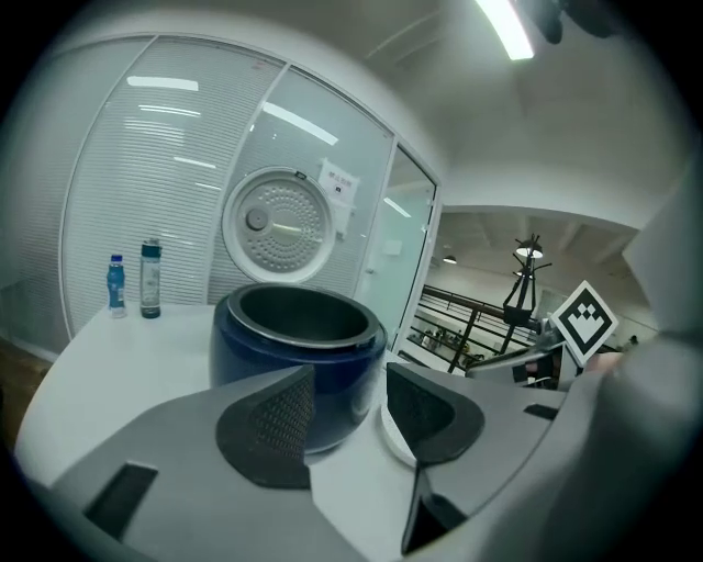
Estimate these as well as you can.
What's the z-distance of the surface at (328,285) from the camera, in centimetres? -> 128.9 cm
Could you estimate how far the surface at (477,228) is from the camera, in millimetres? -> 3520 mm
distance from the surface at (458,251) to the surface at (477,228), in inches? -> 53.8 in
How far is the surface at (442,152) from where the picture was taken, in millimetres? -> 1702 mm
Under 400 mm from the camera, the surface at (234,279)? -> no
